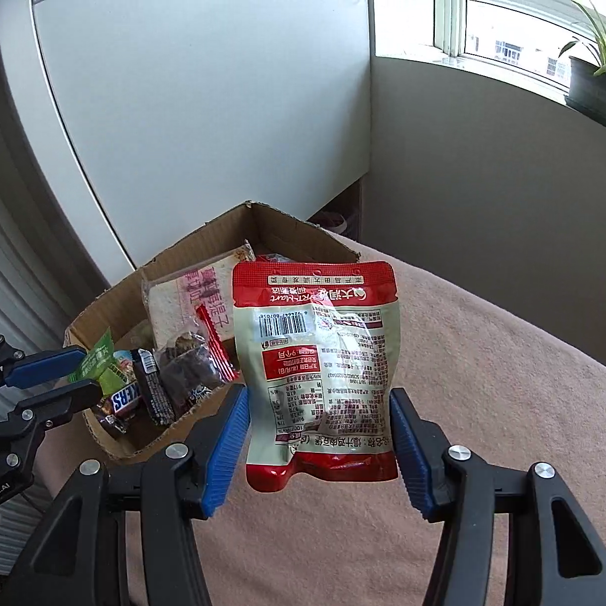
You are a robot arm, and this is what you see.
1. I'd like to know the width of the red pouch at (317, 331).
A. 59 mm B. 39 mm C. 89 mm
A
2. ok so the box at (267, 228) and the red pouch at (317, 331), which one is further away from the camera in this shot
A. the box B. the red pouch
A
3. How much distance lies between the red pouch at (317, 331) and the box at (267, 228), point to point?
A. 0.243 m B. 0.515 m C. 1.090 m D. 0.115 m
A
